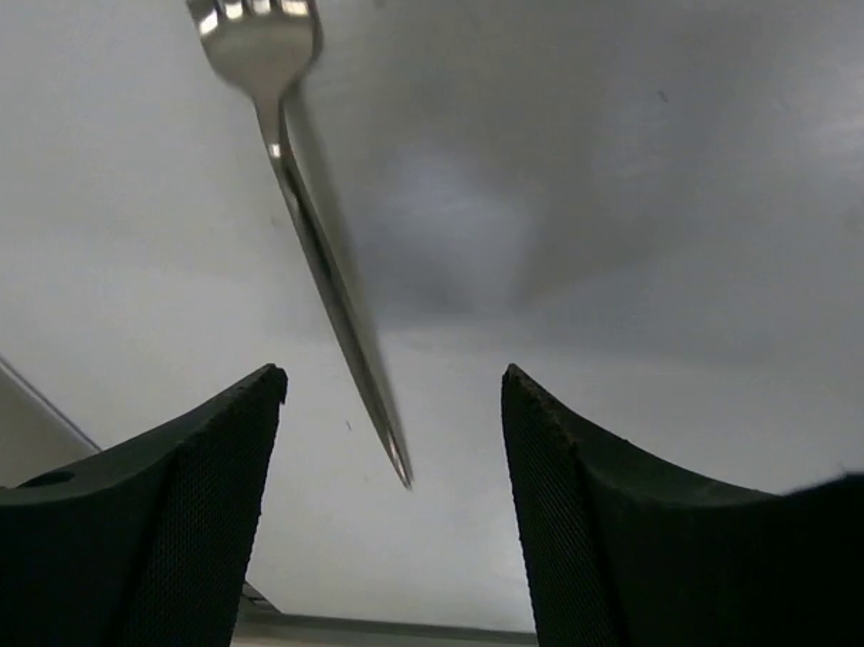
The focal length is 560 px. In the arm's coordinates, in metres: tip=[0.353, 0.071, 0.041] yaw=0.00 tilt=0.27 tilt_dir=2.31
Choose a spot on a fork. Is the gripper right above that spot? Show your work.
Fork: at (254, 14)
Going straight down, the gripper lands at: (407, 310)
Gap right in the picture ≈ -0.032 m
Gap up in the picture ≈ 0.082 m
Picture right, in the arm's axes = (cos(yaw), sin(yaw)) = (cos(0.00), sin(0.00)) = (1.000, 0.000)
Picture up, in the arm's axes = (-sin(yaw), cos(yaw)) = (0.000, 1.000)
Move = gap right × picture right + gap up × picture up = -0.032 × (1.000, 0.000) + 0.082 × (0.000, 1.000) = (-0.032, 0.082) m
Goal = tip + move = (0.353, 0.071) + (-0.032, 0.082) = (0.321, 0.153) m
Distance to move = √((-0.032)² + 0.082²) = 0.088 m
Lined up (within 0.02 m)? 0.088 ≥ 0.02, so no
